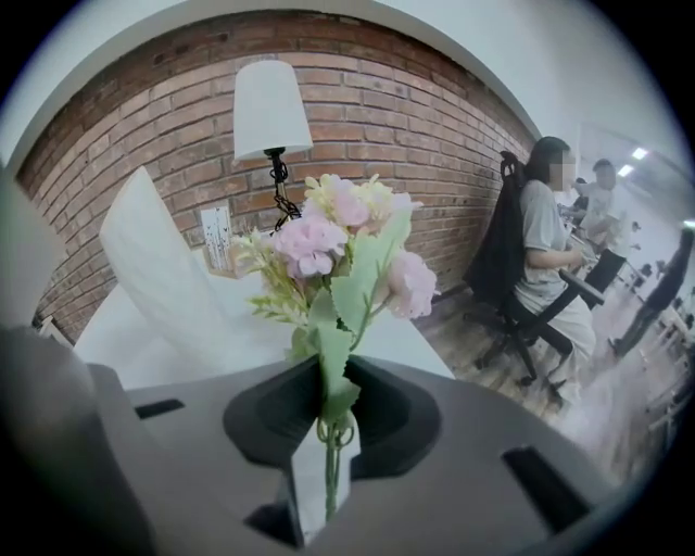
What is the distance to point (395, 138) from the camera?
442 millimetres

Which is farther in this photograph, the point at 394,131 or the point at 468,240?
the point at 468,240

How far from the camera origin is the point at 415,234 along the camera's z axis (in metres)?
0.72

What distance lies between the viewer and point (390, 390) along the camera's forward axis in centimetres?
6.2

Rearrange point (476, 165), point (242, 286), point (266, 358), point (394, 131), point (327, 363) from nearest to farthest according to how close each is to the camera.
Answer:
point (327, 363), point (266, 358), point (242, 286), point (394, 131), point (476, 165)

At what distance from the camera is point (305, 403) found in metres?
0.08

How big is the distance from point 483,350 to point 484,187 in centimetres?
99.8

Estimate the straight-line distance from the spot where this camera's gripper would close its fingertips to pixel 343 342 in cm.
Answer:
2.5

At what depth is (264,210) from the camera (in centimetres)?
44.8

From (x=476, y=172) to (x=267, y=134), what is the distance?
0.97 metres

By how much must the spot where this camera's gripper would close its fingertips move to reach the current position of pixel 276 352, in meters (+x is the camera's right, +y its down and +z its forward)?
(-0.076, 0.043, 0.084)

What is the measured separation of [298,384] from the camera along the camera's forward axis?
7.2 centimetres

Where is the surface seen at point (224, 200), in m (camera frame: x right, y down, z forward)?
(-0.338, -0.221, 0.386)

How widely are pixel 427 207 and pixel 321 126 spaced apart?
539 mm

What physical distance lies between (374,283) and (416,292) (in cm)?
2.7

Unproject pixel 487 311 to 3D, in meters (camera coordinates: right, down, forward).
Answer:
(1.115, 0.260, 1.006)

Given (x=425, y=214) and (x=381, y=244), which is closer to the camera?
(x=381, y=244)

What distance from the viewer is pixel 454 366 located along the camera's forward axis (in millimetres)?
764

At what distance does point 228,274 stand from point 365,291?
0.31m

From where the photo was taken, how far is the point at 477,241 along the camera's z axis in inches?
38.11

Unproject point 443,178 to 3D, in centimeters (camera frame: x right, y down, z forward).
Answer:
(44.8, -43.5, 59.1)

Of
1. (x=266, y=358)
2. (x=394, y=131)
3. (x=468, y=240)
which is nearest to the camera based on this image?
(x=266, y=358)

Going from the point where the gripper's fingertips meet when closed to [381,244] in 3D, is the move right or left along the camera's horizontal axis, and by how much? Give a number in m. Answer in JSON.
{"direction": "right", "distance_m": 0.030}

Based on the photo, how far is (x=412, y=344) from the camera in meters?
0.19

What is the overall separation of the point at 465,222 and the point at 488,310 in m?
0.73

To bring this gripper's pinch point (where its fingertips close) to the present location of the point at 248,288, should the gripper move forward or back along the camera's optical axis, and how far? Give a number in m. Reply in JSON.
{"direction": "forward", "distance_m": 0.166}
